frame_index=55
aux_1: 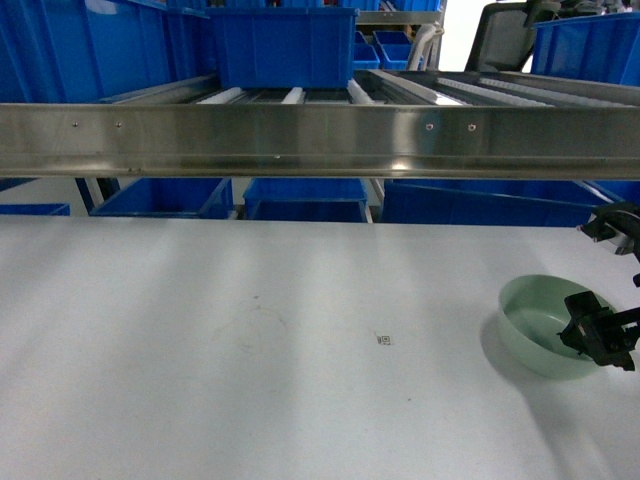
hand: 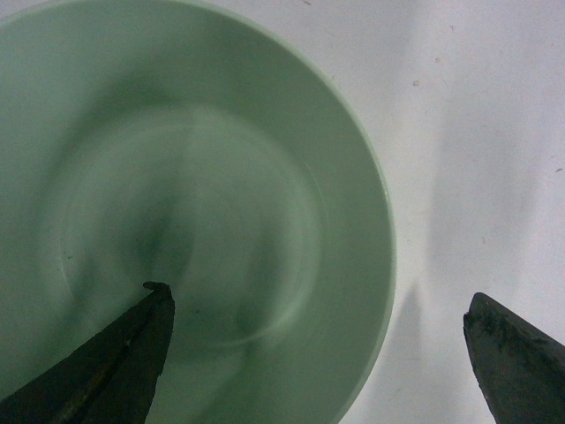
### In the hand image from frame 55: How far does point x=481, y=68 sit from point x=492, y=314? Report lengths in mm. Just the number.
93

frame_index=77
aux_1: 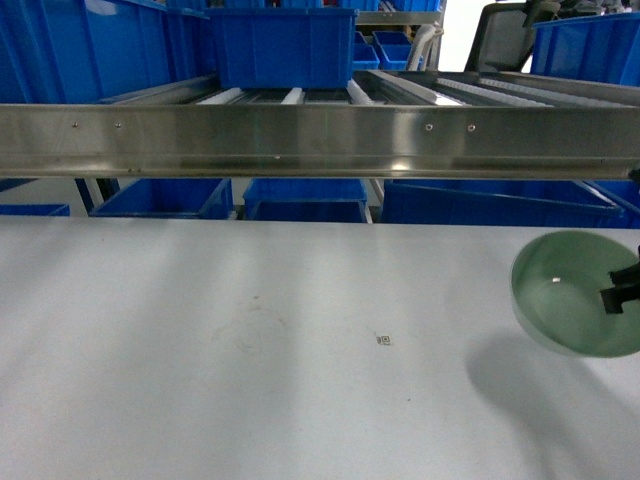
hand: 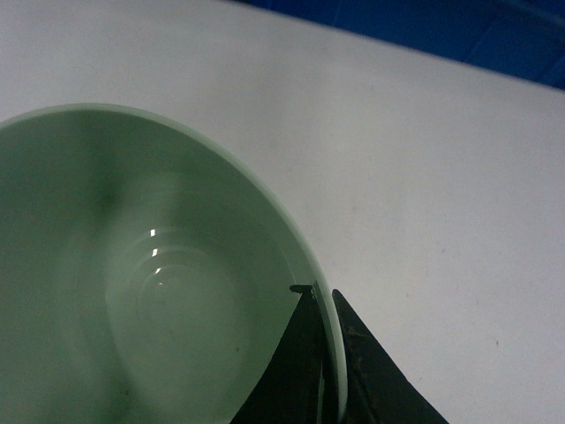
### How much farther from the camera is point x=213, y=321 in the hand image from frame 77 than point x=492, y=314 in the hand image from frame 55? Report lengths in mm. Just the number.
35

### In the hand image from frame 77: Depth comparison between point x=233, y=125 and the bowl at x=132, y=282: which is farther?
point x=233, y=125

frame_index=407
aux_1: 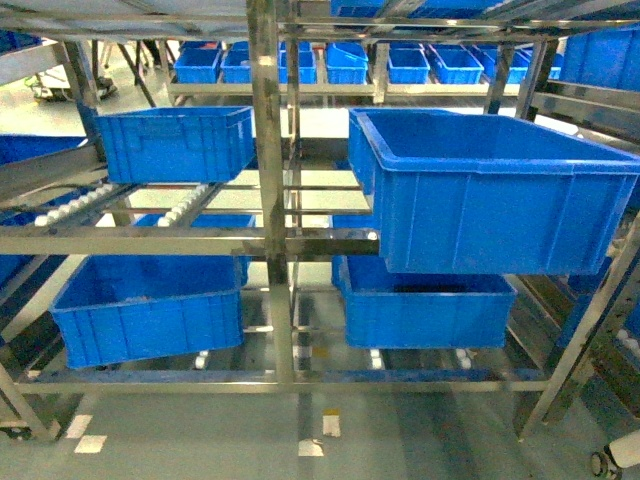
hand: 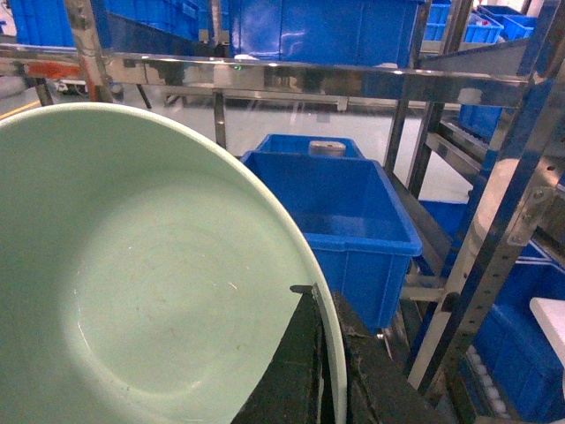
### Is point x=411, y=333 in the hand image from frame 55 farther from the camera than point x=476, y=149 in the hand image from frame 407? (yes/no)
No.

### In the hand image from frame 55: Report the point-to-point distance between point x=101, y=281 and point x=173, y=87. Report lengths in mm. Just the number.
68

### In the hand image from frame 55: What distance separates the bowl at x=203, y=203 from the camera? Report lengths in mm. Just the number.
122

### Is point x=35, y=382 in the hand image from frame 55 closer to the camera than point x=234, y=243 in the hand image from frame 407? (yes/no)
Yes.

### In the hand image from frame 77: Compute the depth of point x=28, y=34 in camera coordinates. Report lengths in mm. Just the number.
239

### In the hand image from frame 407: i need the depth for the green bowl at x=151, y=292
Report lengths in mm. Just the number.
123

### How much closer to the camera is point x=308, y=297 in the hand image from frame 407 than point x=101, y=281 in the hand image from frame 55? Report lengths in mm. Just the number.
33

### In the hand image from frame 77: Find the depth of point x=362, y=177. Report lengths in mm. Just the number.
233

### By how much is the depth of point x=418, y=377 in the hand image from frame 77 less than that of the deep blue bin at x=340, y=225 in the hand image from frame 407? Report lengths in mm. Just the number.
759

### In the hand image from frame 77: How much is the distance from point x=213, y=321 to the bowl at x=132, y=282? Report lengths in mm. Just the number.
32

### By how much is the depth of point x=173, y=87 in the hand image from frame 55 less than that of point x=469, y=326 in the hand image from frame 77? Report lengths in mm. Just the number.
101

